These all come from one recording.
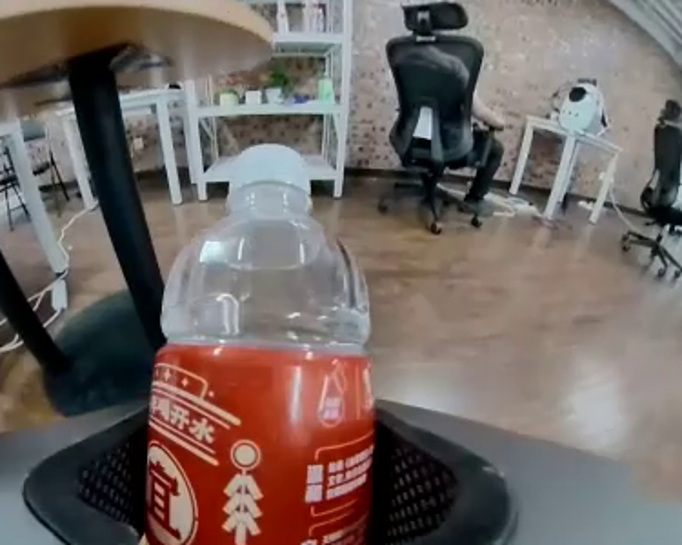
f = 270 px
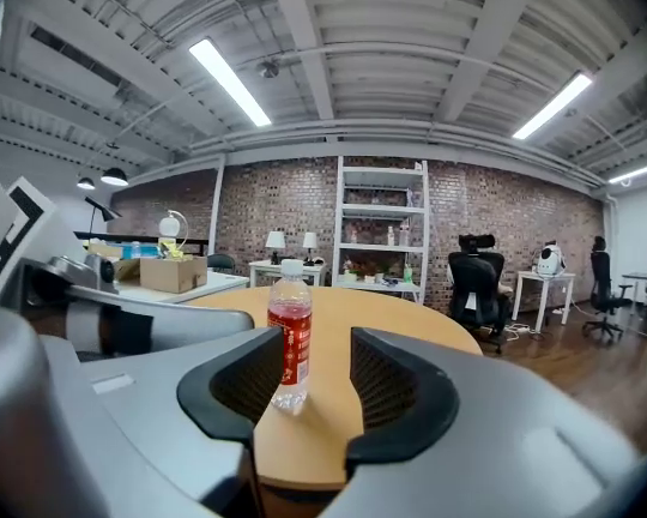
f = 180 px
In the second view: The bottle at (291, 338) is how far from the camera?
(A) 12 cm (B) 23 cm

(B) 23 cm

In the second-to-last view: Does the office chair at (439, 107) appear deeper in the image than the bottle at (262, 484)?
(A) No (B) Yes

(B) Yes

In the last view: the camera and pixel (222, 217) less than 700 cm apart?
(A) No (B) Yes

(B) Yes

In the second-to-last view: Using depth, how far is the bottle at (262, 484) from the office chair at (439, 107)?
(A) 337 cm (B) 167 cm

(B) 167 cm

